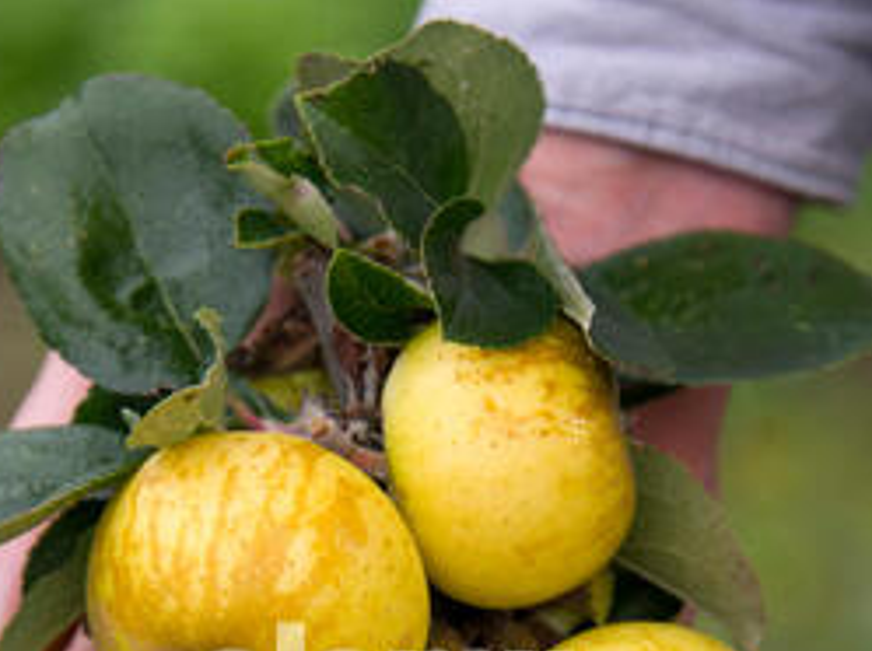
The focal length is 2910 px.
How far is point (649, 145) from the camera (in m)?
0.690
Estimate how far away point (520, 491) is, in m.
0.513
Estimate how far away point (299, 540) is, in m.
0.500
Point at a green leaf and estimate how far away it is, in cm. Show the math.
Pixel: (127, 229)
Opposite edges: (103, 78), (152, 390)
Size in the image = sqrt((152 - 103)**2 + (390 - 78)**2) = 316 px
Physical size ~ 6.0 cm
Distance = focal length * physical size / size in the image = 2910 * 6.0 / 316 = 55.3 cm
